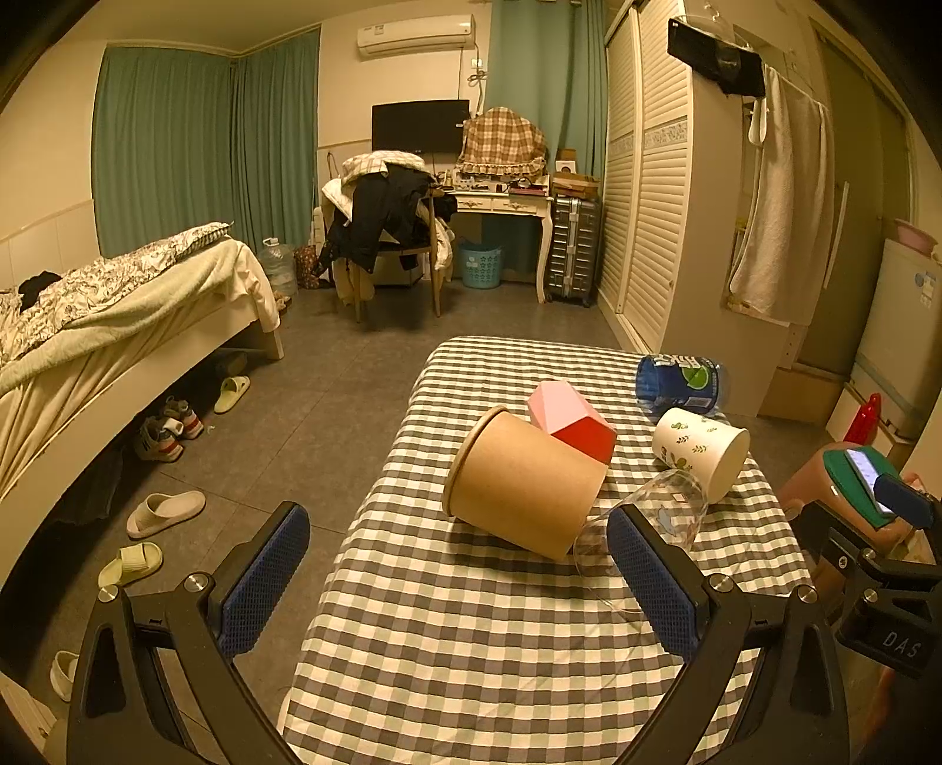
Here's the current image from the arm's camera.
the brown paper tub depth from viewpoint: 8.2 in
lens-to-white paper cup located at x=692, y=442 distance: 10.3 in
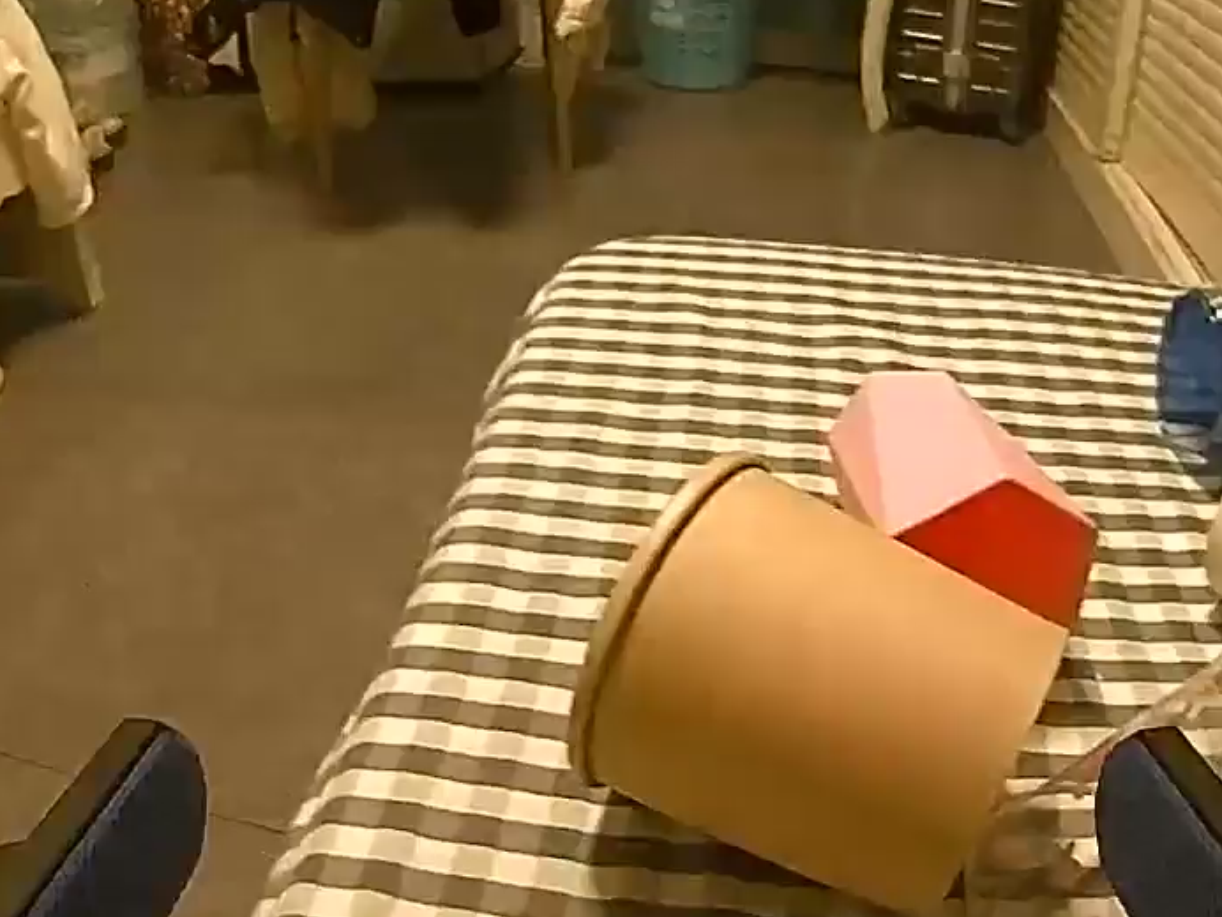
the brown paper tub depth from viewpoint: 8.1 in
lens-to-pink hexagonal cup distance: 11.3 in
